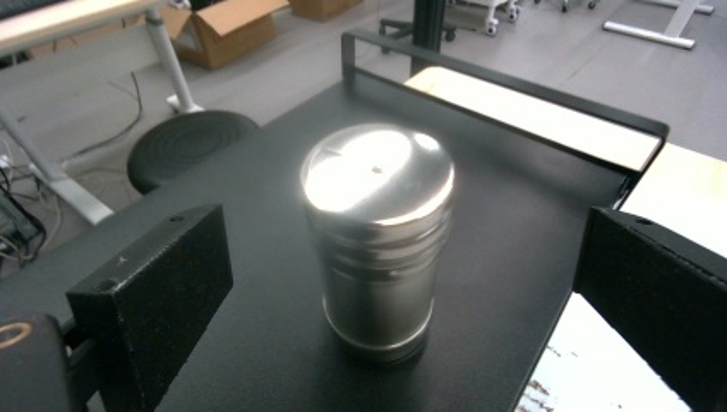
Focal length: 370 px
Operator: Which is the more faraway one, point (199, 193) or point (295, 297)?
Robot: Point (199, 193)
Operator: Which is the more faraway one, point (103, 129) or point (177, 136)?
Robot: Point (103, 129)
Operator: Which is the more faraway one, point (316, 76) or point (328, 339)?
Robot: Point (316, 76)
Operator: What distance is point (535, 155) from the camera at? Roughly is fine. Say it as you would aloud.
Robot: Twenty-two centimetres
